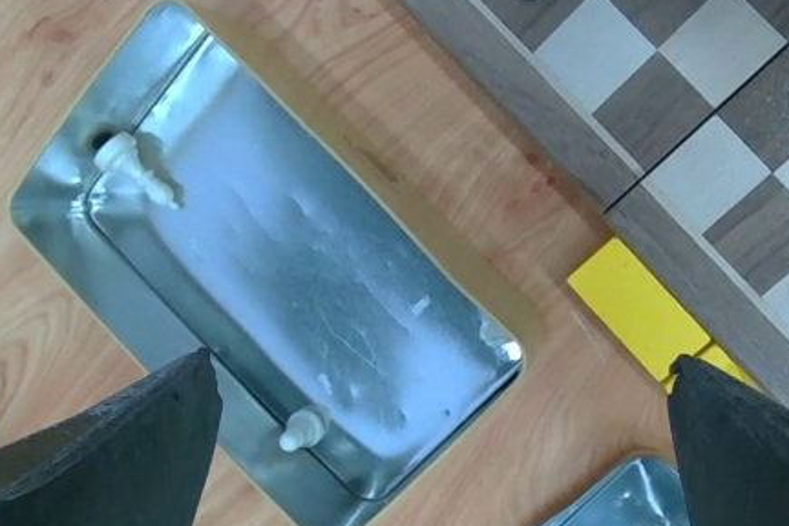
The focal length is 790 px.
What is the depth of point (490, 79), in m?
0.283
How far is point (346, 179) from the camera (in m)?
0.324
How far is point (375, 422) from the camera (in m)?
0.338
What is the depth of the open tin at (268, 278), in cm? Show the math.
Actual size: about 20.1 cm
Endpoints: (84, 90), (439, 452)
Size in the image = sqrt((439 - 84)^2 + (452 - 90)^2) = 507 px
Distance from the camera = focal length * actual size / size in the image = 790 * 20.1 / 507 = 31.3 cm
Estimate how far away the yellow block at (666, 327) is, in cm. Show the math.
Actual size: about 2.5 cm
Endpoints: (636, 357), (686, 309)
Size in the image = sqrt((686 - 636)^2 + (357 - 309)^2) = 69 px
Distance from the camera = focal length * actual size / size in the image = 790 * 2.5 / 69 = 28.6 cm
